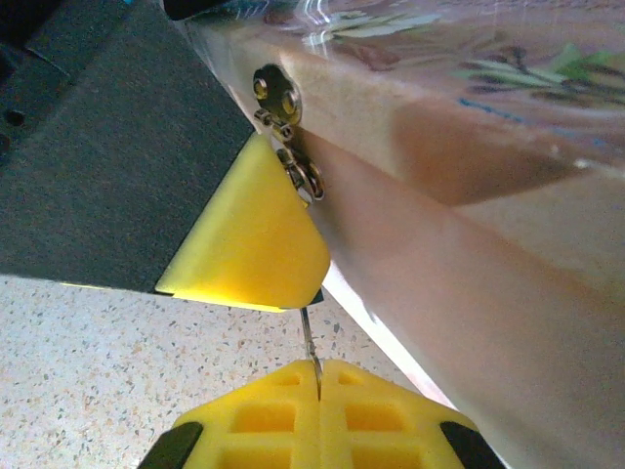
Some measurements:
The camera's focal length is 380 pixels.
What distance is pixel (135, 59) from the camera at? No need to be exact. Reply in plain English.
I'd say 68 millimeters.

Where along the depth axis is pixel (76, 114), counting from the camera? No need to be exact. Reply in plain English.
65 millimeters or so.

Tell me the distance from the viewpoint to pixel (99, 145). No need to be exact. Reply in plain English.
About 66 millimeters from the camera.

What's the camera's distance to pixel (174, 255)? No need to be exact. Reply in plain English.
Around 69 millimeters.

